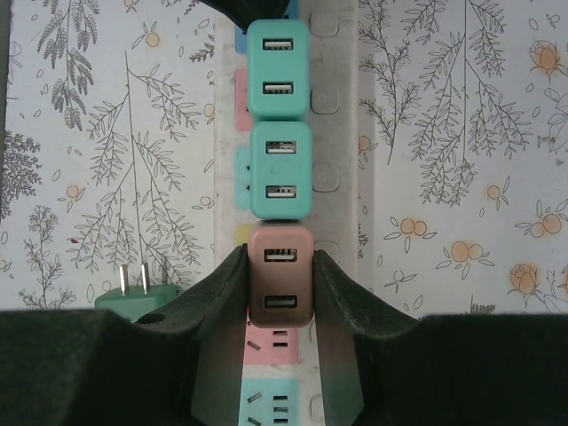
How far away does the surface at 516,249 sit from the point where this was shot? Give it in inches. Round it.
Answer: 9 inches
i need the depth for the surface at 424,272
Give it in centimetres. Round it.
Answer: 22 centimetres
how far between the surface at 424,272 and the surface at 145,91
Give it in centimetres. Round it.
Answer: 21 centimetres
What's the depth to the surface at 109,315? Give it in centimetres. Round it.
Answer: 4 centimetres
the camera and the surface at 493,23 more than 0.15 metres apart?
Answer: yes
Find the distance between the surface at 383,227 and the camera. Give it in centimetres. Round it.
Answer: 22 centimetres
